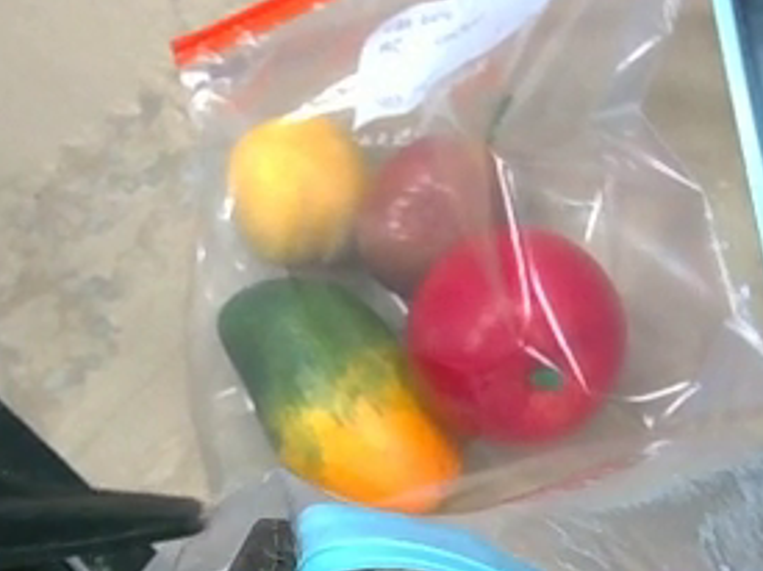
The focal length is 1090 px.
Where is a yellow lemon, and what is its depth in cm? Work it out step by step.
Position in the image: (301, 176)
Endpoints: (296, 121), (305, 265)
Span in pixels = sqrt((305 - 296)**2 + (265 - 121)**2) = 144 px
Physical span ~ 5.9 cm
Distance = focal length * physical span / span in pixels = 1090 * 5.9 / 144 = 44.7 cm
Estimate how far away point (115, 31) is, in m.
0.57
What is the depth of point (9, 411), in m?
0.56
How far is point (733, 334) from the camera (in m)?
0.39
